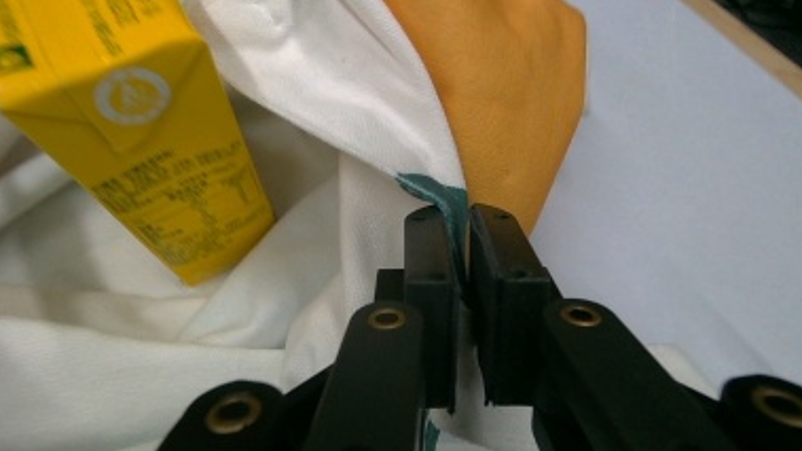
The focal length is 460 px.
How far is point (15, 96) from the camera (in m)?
0.09
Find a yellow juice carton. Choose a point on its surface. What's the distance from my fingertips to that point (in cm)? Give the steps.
Where the fingertips would meet: at (454, 238), depth: about 11.2 cm
Yellow juice carton: at (106, 117), depth: about 9.7 cm
Forward = object depth - fingertip depth = 9.7 - 11.2 = -1.5 cm
Right of the fingertips: about -7.5 cm
Down from the fingertips: about -2.7 cm
Distance = sqrt(forward^2 + right^2 + down^2) = sqrt((-1.5)^2 + (-7.5)^2 + (-2.7)^2) = 8.1 cm
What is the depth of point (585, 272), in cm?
19.8
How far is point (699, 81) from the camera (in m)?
0.26
